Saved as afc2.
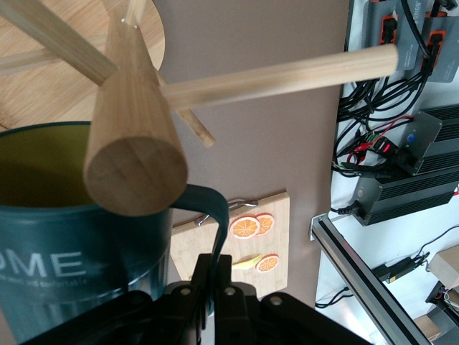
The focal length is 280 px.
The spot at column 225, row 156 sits 17 inches from the camera.
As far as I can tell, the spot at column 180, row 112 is 8 inches from the camera.
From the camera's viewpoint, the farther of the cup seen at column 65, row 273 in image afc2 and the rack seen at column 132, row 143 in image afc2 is the cup.
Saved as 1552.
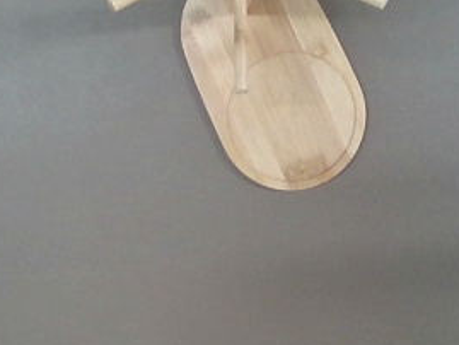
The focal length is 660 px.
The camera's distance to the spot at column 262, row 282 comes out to 25 inches.
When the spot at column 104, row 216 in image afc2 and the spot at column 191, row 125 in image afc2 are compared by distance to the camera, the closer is the spot at column 104, row 216 in image afc2.
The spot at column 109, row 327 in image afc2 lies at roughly 4 inches from the camera.
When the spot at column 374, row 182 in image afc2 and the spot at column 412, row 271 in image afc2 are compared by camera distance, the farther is the spot at column 412, row 271 in image afc2.
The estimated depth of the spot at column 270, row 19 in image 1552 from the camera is 24 inches.
